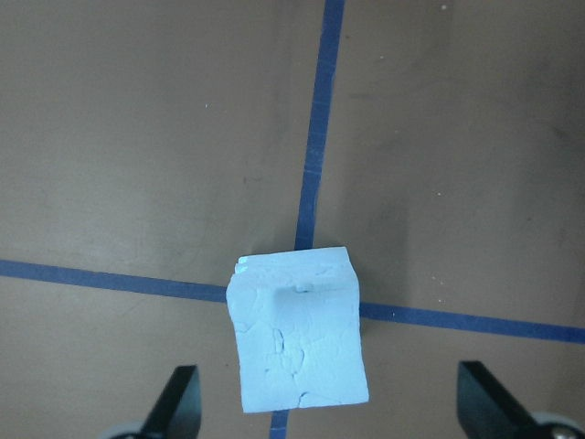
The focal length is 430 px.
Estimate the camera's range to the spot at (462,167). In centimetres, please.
23.2 centimetres or so.
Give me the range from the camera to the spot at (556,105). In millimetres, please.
The spot at (556,105) sits about 226 millimetres away.
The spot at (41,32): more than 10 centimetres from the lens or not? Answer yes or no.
Yes
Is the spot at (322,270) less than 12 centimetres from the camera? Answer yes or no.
No
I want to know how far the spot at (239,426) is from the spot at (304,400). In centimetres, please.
Just about 9.3 centimetres.
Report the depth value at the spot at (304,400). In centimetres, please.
Somewhere near 19.5 centimetres.
